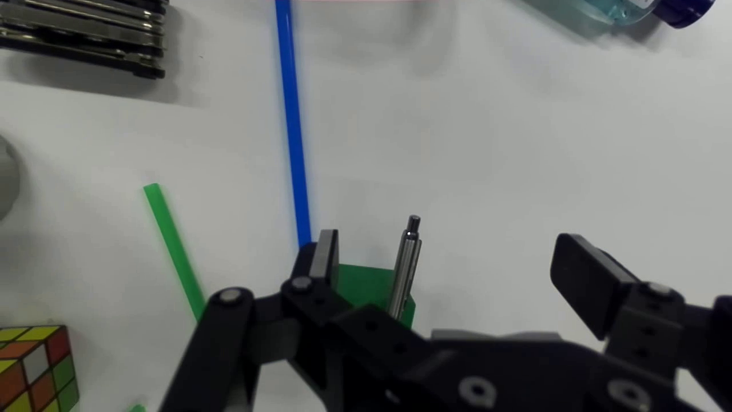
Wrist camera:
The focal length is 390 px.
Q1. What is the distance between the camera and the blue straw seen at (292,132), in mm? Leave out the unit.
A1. 227

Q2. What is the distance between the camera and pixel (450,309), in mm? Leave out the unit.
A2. 263

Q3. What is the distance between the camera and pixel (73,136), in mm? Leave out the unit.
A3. 219

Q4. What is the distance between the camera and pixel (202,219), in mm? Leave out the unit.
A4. 235

